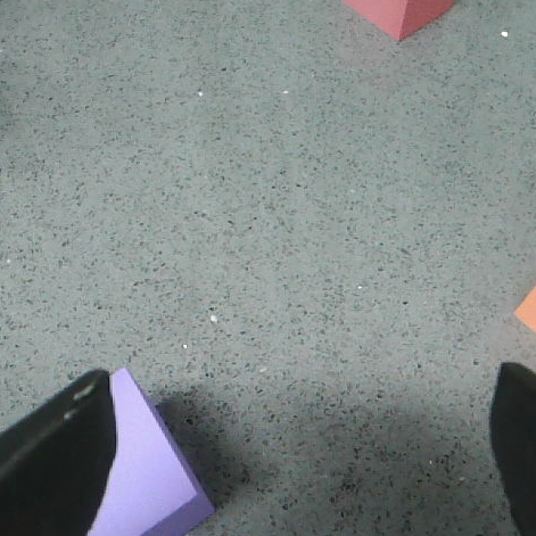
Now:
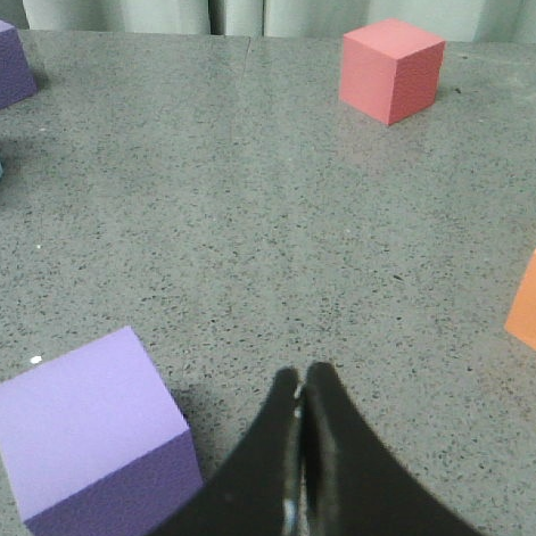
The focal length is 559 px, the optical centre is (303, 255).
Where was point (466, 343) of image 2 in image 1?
[473, 331]
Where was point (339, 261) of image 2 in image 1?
[343, 231]
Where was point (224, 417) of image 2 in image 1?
[229, 422]
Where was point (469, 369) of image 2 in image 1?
[475, 362]
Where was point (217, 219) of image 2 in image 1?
[209, 177]
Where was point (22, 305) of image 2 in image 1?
[6, 293]
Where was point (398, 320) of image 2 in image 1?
[405, 305]
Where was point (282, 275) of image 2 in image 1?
[282, 251]
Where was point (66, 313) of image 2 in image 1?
[55, 302]
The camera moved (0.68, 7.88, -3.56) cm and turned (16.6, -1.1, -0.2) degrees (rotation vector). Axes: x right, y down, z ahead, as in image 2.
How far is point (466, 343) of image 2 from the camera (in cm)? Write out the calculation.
Same point in image 1: (473, 331)
Lens distortion: small
Without the rotation = (473, 331) rotated by (-16.6, 1.1, 0.2) degrees = (500, 510)
Shift in y = 510 − 343 = 167 px
Pixels from centre = 510 − 255 = 255 px
Depth = (focal length × move down − pixels from centre × move ahead) ÷ shift = (559 × 7.88 − 255 × (-3.56)) ÷ 167 = (4404.92 − (-907.8)) ÷ 167 = 5312.72 ÷ 167 = 31.8 cm
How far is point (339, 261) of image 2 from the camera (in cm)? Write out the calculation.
Same point in image 1: (343, 231)
Lens distortion: small
Without the rotation = (343, 231) rotated by (-16.6, 1.1, 0.2) degrees = (355, 396)
Shift in y = 396 − 261 = 135 px
Pixels from centre = 396 − 255 = 141 px
Depth = (focal length × move down − pixels from centre × move ahead) ÷ shift = (559 × 7.88 − 141 × (-3.56)) ÷ 135 = (4404.92 − (-501.96)) ÷ 135 = 4906.88 ÷ 135 = 36.3 cm
